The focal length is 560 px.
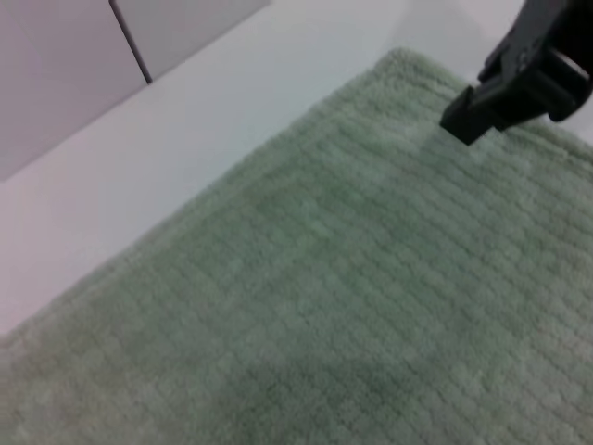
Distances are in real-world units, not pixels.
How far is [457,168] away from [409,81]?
0.233ft

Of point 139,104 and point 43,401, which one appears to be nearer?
point 43,401

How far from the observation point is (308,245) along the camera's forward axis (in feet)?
0.96

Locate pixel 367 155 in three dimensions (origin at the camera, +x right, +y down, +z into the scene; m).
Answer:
(0.044, -0.040, 0.320)

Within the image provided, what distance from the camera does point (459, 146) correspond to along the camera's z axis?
0.31m

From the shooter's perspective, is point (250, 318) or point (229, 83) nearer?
point (250, 318)

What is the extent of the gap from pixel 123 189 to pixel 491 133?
0.22 metres

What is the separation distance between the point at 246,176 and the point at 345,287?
9.4 cm

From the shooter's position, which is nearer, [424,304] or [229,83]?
[424,304]

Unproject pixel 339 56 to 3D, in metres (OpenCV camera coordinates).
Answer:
(0.033, -0.113, 0.379)

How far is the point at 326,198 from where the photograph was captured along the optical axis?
308 millimetres

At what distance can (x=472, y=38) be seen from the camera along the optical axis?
14.48 inches

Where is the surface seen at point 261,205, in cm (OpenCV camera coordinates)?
(-1.6, -1.1, 31.3)

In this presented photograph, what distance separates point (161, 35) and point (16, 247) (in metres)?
0.17

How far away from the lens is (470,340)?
0.25 metres

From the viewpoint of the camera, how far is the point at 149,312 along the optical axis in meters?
0.29

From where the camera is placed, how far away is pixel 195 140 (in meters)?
0.36

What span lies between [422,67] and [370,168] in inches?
3.19

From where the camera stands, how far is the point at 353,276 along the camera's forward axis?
0.28 meters

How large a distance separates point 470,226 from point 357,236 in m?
0.06

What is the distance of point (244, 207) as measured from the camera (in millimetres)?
314
